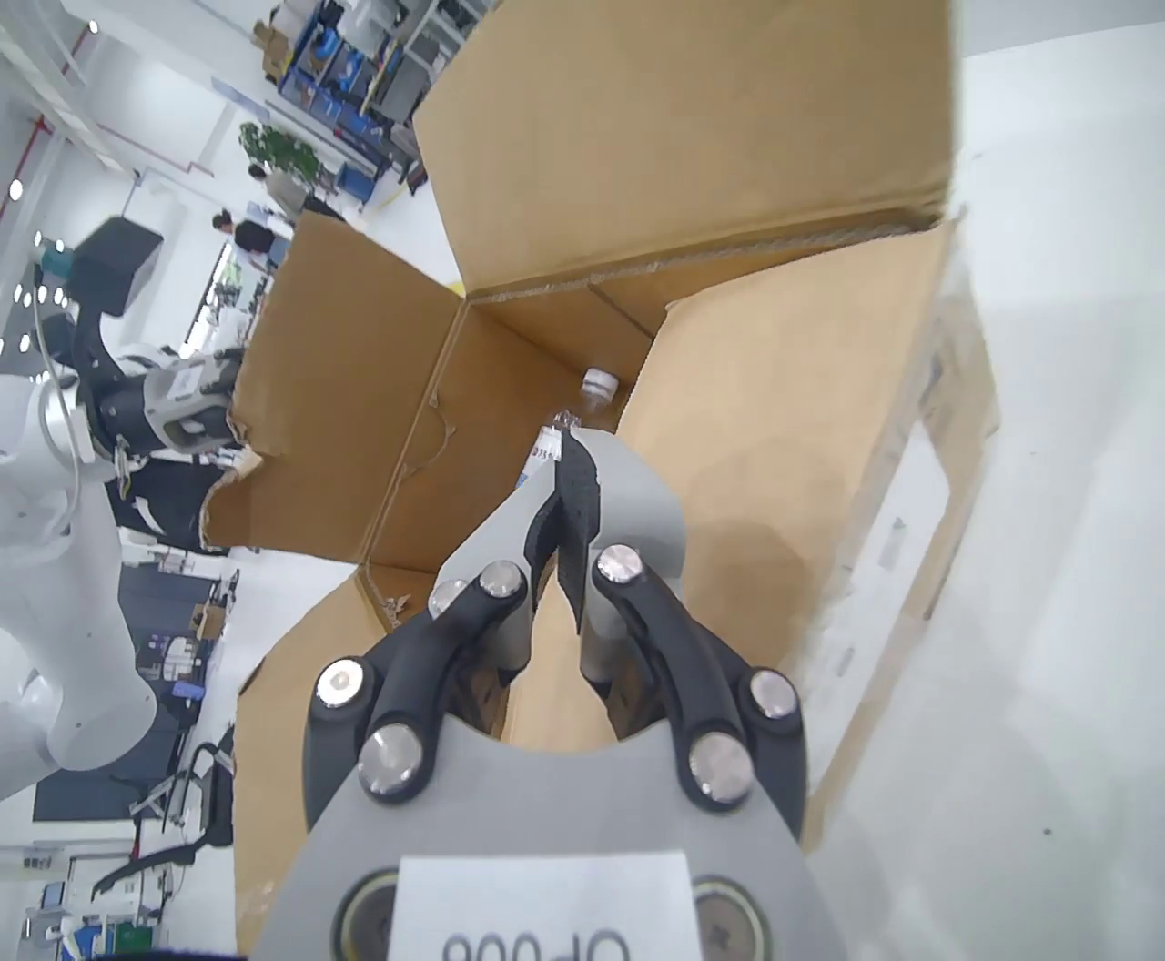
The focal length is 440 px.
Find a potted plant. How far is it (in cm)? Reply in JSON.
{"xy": [281, 151], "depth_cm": 526.7}
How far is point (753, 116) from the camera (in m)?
0.124
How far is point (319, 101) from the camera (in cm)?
458.1
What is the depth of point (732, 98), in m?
0.126
